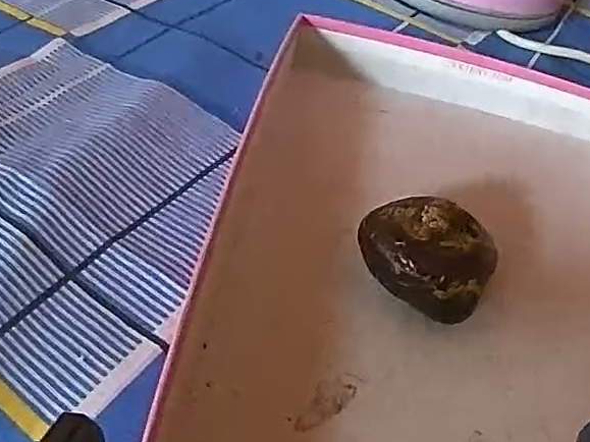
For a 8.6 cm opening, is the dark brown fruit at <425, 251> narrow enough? Yes
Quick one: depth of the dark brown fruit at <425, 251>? 20.5 cm
